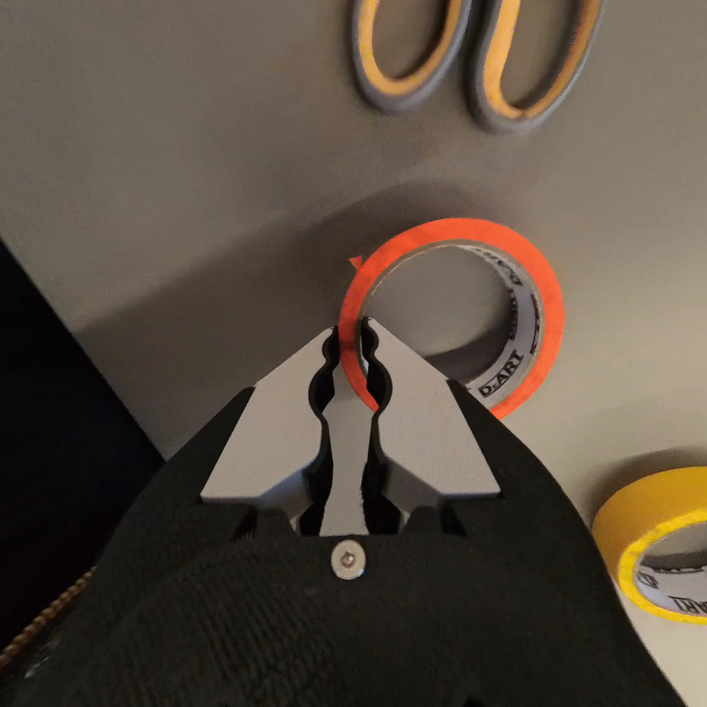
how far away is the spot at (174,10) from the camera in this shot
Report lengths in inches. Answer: It's 4.8 in away.
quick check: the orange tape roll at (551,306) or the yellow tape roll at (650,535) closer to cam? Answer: Pretty sure it's the orange tape roll.
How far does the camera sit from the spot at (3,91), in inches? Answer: Roughly 5.6 in.
